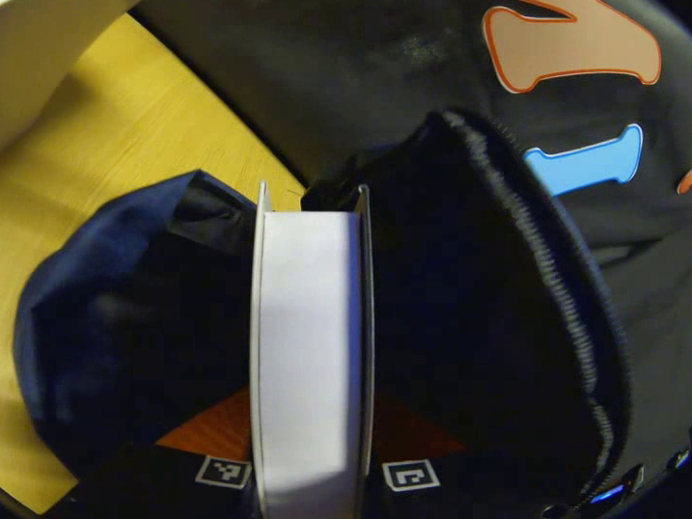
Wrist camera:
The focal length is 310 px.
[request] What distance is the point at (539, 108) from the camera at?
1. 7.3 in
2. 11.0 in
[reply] 2
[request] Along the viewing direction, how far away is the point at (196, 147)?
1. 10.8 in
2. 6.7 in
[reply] 1
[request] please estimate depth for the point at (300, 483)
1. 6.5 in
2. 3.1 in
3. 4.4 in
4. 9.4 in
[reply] 2
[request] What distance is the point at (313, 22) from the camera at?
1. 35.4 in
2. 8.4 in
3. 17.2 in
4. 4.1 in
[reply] 2
